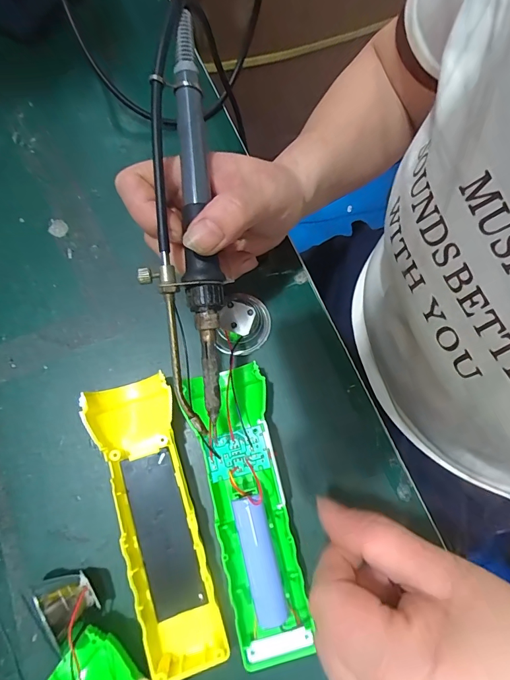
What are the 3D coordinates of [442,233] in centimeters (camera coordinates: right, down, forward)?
(9.5, -5.4, 19.2)

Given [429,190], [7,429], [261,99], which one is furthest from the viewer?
[261,99]

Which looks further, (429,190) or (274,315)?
(274,315)

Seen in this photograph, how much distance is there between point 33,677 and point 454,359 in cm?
29.1

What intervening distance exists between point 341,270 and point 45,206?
11.20 inches

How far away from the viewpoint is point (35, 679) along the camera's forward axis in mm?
214

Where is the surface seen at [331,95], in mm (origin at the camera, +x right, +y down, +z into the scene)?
(64, -204, 317)

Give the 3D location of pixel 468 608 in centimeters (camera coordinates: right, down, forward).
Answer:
(7.2, 9.0, 12.7)

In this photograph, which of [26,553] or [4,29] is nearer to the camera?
[26,553]

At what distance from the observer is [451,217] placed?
0.188 metres

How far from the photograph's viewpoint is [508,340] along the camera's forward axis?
0.552ft

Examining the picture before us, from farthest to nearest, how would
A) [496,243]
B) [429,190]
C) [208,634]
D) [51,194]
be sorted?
[51,194], [208,634], [429,190], [496,243]

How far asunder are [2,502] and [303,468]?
192mm

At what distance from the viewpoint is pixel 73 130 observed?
1.025 ft

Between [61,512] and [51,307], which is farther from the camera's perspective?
[51,307]

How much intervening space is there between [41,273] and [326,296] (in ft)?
0.896

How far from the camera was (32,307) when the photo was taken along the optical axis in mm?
273

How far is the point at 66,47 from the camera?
0.347 metres

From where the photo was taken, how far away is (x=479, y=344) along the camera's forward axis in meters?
0.181

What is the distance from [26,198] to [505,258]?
1.057 feet

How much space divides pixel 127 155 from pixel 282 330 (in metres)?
0.195

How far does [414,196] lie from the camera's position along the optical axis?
20.7 centimetres

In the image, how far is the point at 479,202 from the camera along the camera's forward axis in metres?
0.179
